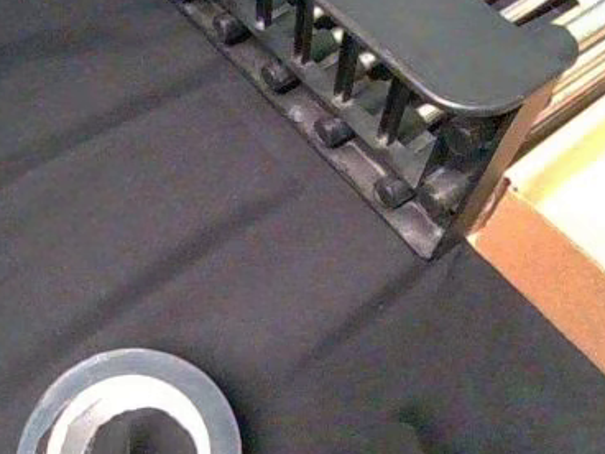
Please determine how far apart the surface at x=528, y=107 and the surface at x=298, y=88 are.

11.4 centimetres

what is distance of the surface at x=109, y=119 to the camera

24.9 centimetres

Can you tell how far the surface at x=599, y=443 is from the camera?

19.6 centimetres

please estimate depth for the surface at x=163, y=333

20.6 centimetres

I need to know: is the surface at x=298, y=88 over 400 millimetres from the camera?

No

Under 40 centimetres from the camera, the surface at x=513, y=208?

Yes

